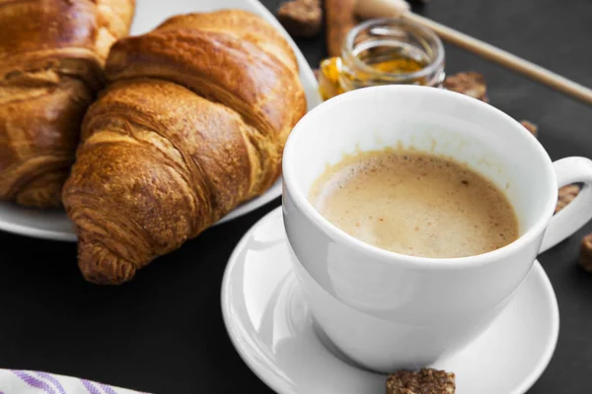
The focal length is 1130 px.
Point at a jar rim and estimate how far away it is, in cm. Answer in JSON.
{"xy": [399, 23], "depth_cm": 52.1}
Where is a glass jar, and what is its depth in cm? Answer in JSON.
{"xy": [384, 58], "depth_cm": 53.0}
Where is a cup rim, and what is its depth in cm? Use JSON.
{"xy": [399, 256], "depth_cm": 34.9}
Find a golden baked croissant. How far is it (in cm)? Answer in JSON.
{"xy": [180, 136], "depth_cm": 43.0}
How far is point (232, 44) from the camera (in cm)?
45.2
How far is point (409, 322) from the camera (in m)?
0.366
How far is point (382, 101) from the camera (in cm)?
39.8
